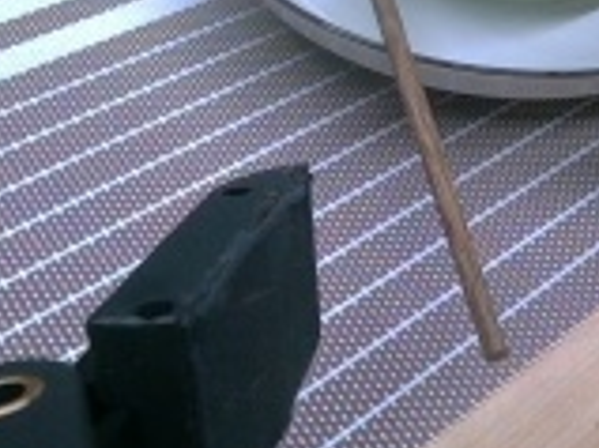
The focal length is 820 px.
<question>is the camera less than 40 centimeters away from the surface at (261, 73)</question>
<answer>yes</answer>
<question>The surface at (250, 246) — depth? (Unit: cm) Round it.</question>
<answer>8 centimeters</answer>
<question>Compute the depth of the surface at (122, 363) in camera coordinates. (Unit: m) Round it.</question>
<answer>0.07 meters</answer>
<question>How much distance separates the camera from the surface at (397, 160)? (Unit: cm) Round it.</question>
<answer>22 centimeters</answer>
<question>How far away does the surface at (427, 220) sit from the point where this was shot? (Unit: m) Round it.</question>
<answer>0.21 meters</answer>
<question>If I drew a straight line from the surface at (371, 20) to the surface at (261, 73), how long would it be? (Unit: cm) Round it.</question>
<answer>4 centimeters</answer>
